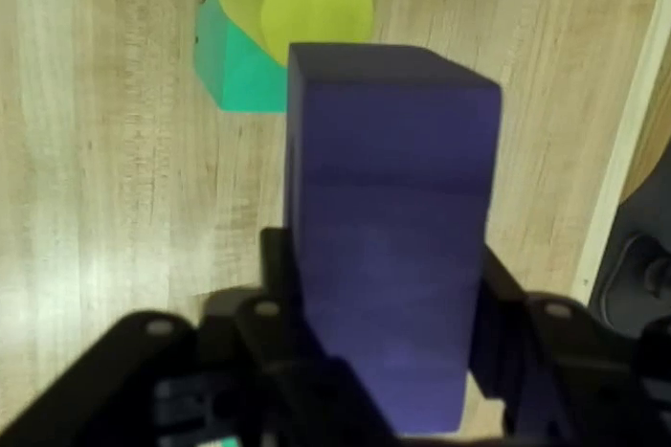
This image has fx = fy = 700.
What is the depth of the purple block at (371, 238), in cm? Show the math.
Physical size: about 3.9 cm
Opposite edges: (293, 236), (483, 241)
Size in the image = sqrt((483 - 293)^2 + (241 - 236)^2) = 190 px
Distance from the camera = focal length * physical size / size in the image = 700 * 3.9 / 190 = 14.4 cm
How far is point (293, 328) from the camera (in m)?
0.12
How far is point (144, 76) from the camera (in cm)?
38.0
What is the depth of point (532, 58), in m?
0.43
